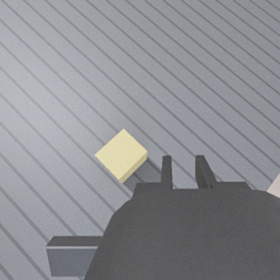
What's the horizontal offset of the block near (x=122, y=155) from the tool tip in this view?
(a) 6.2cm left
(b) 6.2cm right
a
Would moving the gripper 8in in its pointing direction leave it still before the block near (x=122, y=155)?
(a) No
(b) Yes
a
